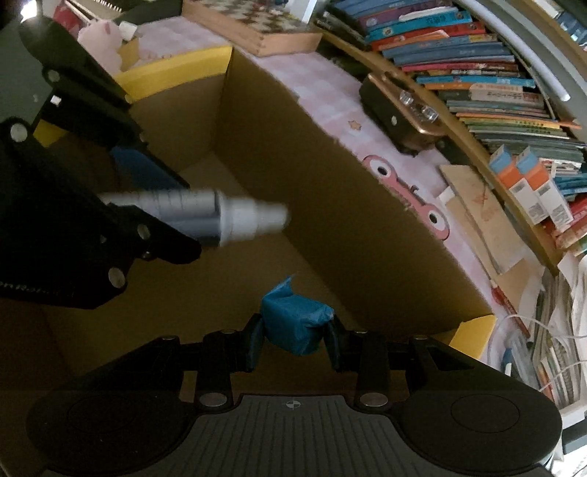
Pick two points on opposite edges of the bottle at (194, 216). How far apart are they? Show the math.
Real size ≈ 2.5 cm
Endpoints: (194, 189), (194, 239)
Apparent size = 239 − 189 = 50 px
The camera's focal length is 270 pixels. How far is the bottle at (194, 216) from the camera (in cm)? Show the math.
Distance = focal length × real size ÷ apparent size = 270 × 2.5 ÷ 50 = 13.5 cm
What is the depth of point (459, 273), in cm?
12.2
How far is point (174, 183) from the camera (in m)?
0.13
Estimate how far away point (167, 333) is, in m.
0.17
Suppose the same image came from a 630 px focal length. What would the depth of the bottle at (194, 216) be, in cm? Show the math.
Distance = focal length × real size ÷ apparent size = 630 × 2.5 ÷ 50 = 31.5 cm
